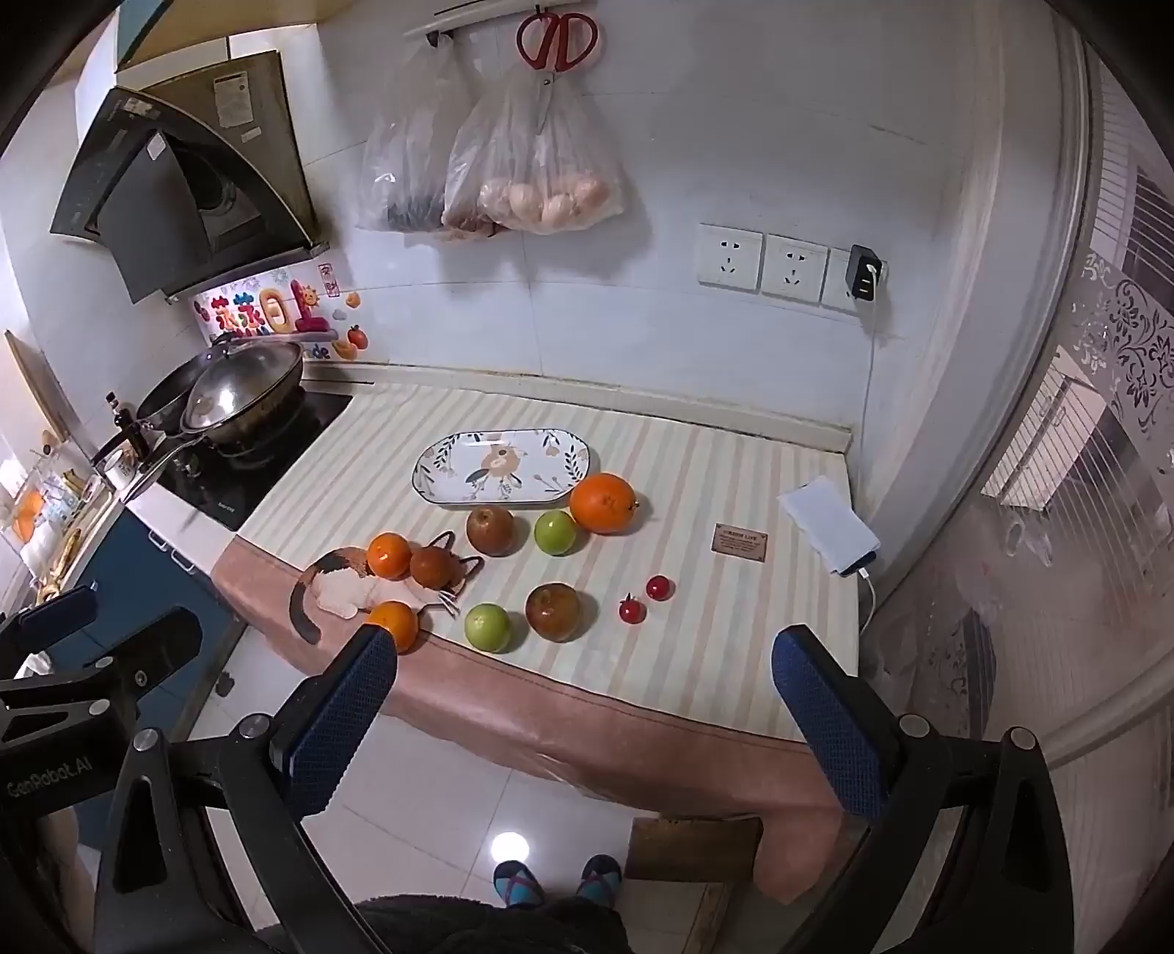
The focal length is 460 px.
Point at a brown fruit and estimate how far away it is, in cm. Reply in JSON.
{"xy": [491, 525], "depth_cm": 56.7}
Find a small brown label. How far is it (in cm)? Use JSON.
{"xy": [731, 541], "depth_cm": 58.6}
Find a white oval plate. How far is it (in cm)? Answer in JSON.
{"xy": [467, 468], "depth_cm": 70.6}
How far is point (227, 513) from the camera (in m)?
0.689
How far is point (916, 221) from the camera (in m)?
0.384
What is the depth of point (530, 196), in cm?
47.7
